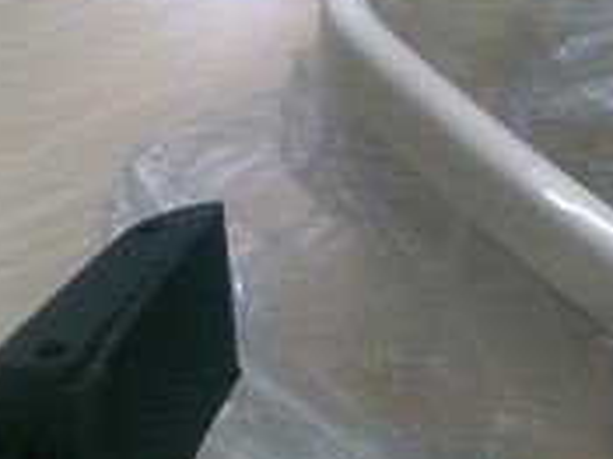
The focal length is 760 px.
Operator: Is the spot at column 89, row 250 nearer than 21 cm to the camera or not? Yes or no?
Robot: No
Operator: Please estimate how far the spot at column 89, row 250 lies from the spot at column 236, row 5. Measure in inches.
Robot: About 5.5 in, straight-line.
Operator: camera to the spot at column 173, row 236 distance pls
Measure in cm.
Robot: Roughly 9.1 cm.
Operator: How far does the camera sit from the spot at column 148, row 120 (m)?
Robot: 0.322 m, roughly.
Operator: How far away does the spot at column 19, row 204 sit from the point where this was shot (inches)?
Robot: I'd say 11.9 in.
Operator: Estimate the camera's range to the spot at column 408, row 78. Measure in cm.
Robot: The camera is 13.7 cm from the spot at column 408, row 78.
